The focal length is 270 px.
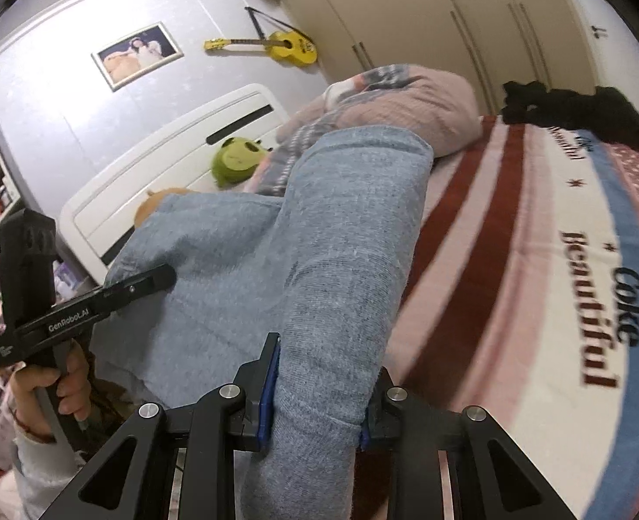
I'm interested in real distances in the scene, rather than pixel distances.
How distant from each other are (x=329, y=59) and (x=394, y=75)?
1.53 m

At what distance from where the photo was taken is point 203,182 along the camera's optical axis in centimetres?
124.0

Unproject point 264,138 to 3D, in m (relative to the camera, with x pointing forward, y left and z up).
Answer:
(1.453, 0.316, 0.718)

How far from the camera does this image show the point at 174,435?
0.192 feet

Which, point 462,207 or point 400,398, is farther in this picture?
point 462,207

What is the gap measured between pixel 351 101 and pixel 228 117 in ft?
3.40

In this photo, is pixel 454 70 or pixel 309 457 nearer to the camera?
pixel 309 457

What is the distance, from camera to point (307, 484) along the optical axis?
0.07m

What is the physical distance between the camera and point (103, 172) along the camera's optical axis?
91.1 cm

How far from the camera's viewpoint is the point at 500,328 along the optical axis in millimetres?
275

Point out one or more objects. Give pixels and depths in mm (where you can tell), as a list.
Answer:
- white headboard [163,160]: 1107 mm
- green plush toy [235,162]: 1159 mm
- pants [350,238]

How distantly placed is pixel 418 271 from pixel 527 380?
25.7 centimetres

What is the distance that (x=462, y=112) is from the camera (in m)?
0.63

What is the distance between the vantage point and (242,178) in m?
1.18

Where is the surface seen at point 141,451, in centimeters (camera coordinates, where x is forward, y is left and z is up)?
(4.6, 4.8, -5.1)

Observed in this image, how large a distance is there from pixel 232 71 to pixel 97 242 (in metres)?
1.33

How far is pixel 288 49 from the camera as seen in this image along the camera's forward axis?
1583 millimetres
